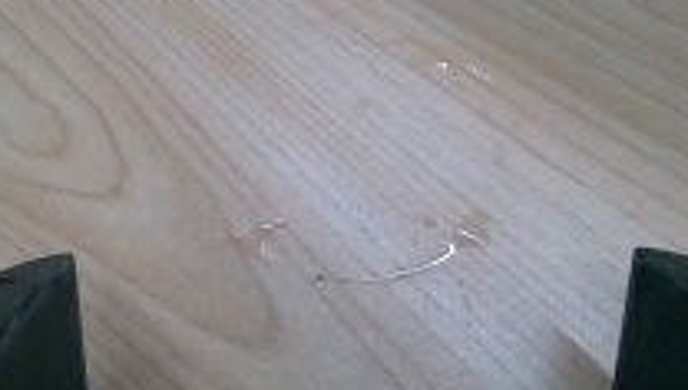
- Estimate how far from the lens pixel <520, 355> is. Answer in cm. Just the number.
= 10.7
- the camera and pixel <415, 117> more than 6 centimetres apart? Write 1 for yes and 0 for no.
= 1
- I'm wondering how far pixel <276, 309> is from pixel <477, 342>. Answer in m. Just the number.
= 0.031
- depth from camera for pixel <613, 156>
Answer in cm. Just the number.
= 12.8
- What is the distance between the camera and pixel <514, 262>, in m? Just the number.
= 0.115
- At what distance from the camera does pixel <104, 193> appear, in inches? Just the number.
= 4.6
